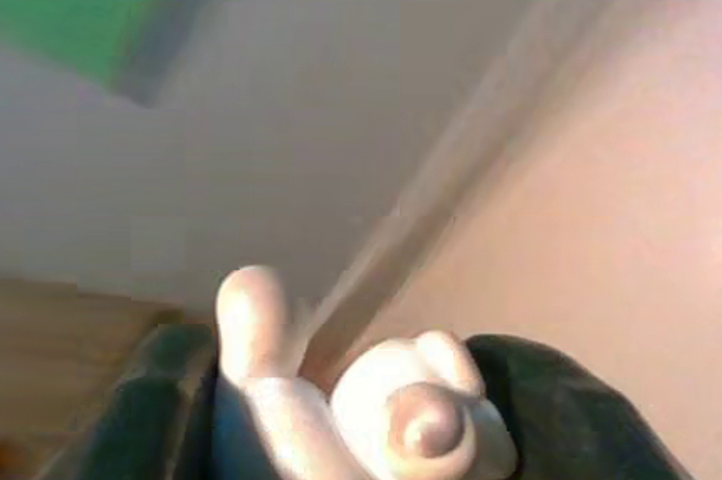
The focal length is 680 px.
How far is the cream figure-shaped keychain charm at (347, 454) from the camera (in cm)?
7.7
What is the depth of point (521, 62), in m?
0.82
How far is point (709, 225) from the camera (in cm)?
76.8
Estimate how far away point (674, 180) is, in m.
0.80
